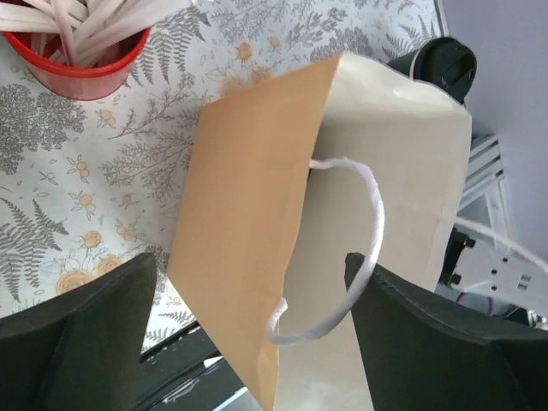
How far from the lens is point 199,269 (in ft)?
1.104

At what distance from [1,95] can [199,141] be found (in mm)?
197

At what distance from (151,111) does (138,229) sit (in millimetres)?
135

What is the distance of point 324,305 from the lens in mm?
319

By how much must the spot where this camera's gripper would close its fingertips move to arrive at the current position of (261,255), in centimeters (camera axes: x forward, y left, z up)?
(8.4, -0.1, -1.1)

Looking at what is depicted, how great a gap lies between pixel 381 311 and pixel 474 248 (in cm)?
37.9

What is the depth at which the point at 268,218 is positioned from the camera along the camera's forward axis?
0.758 feet

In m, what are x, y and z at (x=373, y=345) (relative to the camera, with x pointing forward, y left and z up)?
(0.117, -0.032, -0.044)

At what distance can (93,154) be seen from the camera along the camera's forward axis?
38.9 cm

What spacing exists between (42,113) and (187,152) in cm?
15.4

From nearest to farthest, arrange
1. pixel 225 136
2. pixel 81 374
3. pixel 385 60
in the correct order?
pixel 81 374
pixel 225 136
pixel 385 60

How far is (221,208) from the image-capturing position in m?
0.309

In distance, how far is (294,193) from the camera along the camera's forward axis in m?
0.209

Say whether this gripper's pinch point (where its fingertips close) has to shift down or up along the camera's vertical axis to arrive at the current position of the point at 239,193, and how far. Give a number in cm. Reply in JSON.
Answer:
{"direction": "up", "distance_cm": 2.9}

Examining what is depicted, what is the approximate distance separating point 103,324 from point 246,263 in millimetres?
157

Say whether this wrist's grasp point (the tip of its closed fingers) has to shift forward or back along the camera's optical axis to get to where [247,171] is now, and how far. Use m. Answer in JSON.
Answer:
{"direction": "forward", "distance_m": 0.127}

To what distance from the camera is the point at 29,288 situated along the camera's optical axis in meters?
0.376

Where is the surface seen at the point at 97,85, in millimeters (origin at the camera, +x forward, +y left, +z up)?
(321, 158, 107)

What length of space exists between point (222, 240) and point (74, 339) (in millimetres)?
214

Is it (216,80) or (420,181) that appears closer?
(420,181)

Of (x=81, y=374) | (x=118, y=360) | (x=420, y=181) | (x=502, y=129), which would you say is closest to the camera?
(x=81, y=374)

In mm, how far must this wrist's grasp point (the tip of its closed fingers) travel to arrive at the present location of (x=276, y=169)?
96

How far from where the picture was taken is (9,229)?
0.361 metres

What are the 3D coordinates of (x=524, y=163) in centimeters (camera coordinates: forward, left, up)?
(67.9, -45.1, 7.5)

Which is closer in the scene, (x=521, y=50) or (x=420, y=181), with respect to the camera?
(x=420, y=181)

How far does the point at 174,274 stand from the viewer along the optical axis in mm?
410
